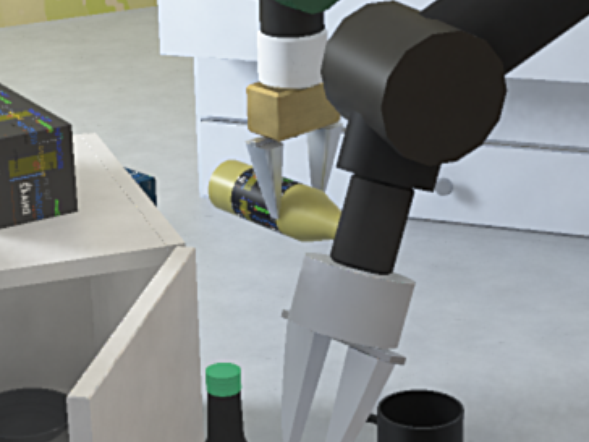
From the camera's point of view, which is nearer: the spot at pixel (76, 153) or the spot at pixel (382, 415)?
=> spot at pixel (76, 153)
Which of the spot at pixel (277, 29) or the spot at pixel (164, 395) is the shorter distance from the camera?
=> spot at pixel (164, 395)
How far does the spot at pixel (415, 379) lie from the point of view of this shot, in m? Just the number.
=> 2.0
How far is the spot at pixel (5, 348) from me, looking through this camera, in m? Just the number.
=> 1.4
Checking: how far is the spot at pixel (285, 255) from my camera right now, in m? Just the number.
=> 2.4
